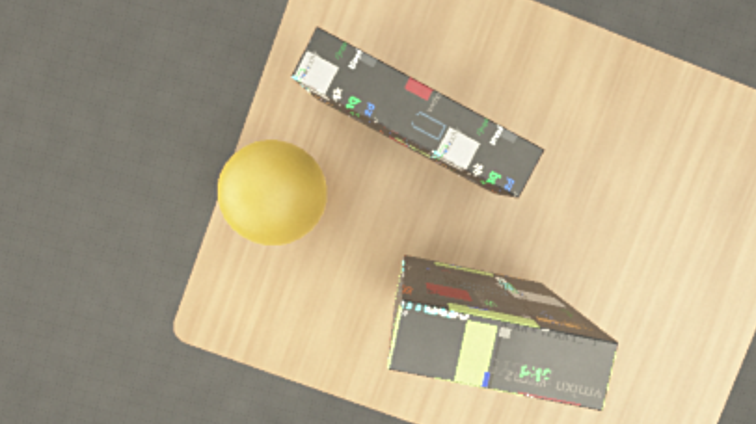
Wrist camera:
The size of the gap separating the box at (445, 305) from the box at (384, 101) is 0.046 metres.
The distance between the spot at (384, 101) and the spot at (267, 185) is 0.074 metres.
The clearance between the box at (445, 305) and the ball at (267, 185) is 0.051 metres.
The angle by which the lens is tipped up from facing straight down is 4 deg.
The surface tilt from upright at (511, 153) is 90 deg.
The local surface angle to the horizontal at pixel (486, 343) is 0 deg.
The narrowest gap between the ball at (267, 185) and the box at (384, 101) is 0.028 metres.
